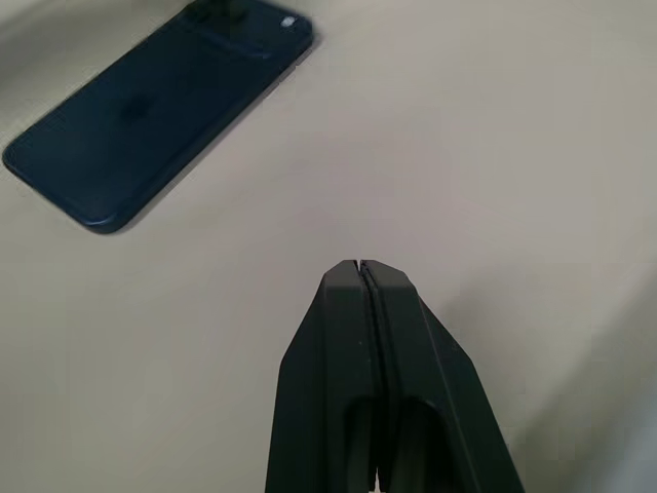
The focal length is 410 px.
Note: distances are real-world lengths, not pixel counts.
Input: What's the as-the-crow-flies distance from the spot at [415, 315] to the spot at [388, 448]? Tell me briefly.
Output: Somewhere around 21 mm.
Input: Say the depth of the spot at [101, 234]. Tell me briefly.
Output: Estimated at 166 mm.
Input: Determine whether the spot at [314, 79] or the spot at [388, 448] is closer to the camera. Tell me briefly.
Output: Should be the spot at [388, 448].
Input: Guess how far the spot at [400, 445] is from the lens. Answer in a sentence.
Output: It's 60 mm away.
